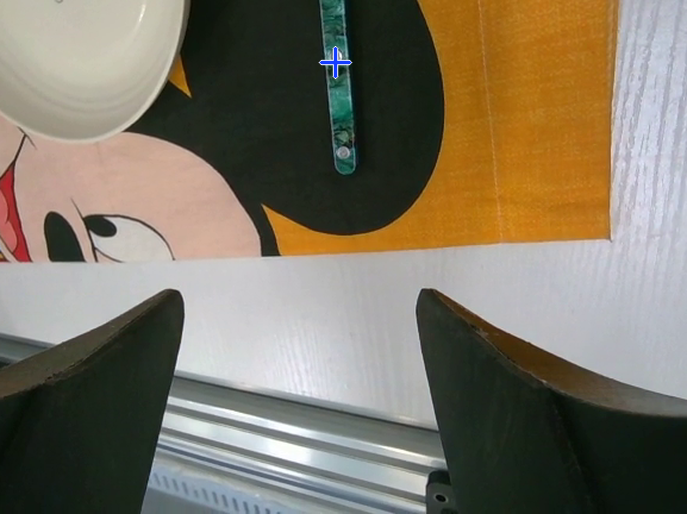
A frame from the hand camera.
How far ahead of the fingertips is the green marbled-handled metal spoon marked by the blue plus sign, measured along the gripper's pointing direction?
12.0 cm.
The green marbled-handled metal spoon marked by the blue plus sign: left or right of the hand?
Right.
